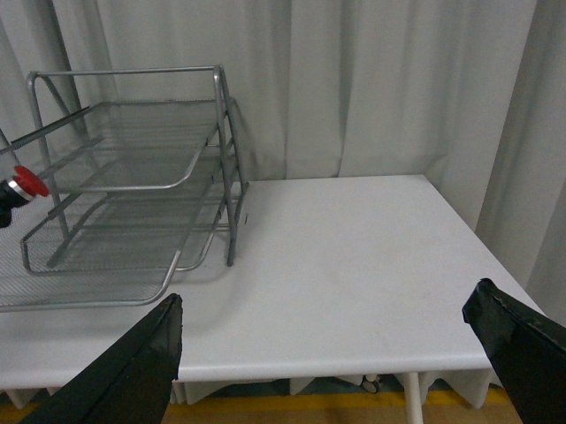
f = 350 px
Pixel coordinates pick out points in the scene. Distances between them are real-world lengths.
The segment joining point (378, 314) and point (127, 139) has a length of 53.6 centimeters.
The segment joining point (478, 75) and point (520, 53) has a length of 6.5 centimeters.
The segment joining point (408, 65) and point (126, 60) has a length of 49.6 centimeters.
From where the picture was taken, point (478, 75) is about 61.4 centimeters away.
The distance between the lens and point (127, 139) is 65.5 centimeters.
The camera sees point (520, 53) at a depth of 57.8 centimeters.
